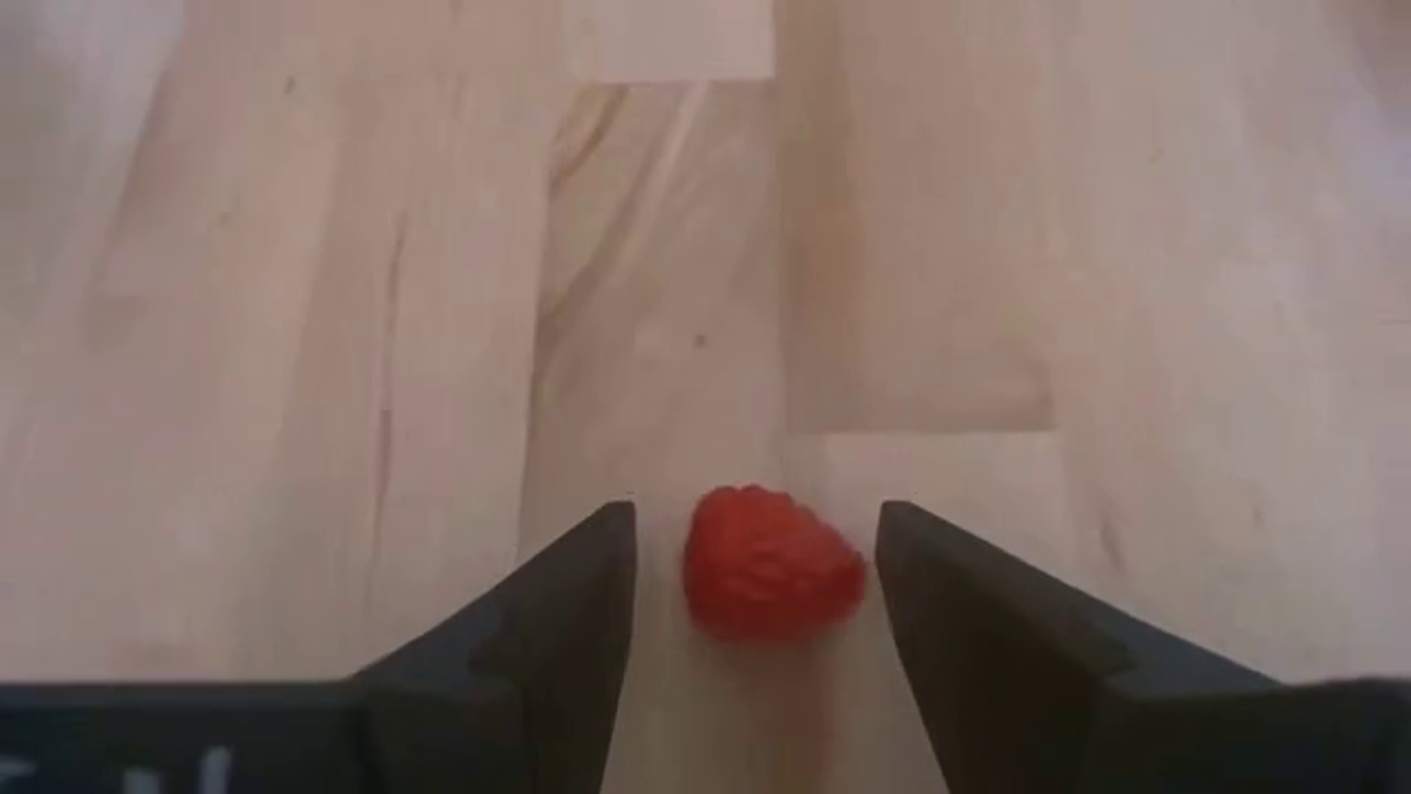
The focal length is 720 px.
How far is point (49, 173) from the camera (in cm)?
15.2
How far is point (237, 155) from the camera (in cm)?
15.1
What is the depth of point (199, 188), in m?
0.149
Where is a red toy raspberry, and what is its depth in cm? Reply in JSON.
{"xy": [768, 565], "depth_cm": 10.5}
